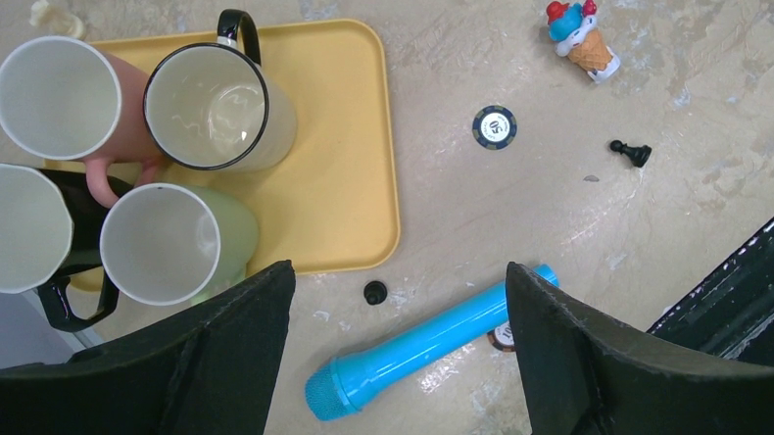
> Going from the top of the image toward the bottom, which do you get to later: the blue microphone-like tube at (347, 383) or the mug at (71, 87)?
the blue microphone-like tube
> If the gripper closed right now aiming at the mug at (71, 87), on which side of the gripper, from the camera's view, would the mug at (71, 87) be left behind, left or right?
left
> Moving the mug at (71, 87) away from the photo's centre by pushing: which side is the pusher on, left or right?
right
